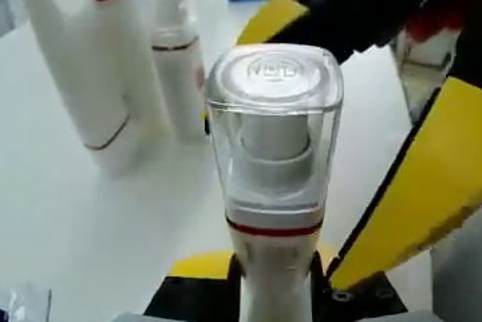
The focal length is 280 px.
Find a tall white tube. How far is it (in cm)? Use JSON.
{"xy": [70, 27], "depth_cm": 12.1}
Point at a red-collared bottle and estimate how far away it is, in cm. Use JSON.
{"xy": [119, 0], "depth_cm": 15.0}
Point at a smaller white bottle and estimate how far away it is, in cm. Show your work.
Position in the image: (174, 61)
Opposite edges: (155, 67), (203, 58)
Apparent span = sqrt((203 - 155)**2 + (67 - 58)**2) = 49 px
Physical span ~ 3.2 cm
Distance from the camera = focal length * physical span / apparent span = 280 * 3.2 / 49 = 18.3 cm
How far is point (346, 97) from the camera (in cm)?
26.7
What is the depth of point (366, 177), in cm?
19.0
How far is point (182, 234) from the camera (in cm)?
15.9
